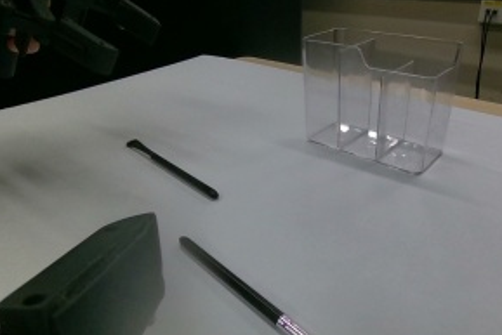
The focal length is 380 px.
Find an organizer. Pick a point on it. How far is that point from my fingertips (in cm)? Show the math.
Where the fingertips would meet: pixel (338, 222), depth ≈ 11.2 cm
Organizer: pixel (379, 75), depth ≈ 30.3 cm
Forward = object depth - fingertip depth = 30.3 - 11.2 = 19.1 cm
Right of the fingertips ≈ 4.8 cm
Down from the fingertips ≈ -10.7 cm
Distance = sqrt(forward^2 + right^2 + down^2) = sqrt(19.1^2 + 4.8^2 + (-10.7)^2) = 22.4 cm
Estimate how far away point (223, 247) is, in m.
0.258
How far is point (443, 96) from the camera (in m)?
0.302
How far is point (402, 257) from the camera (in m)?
0.245
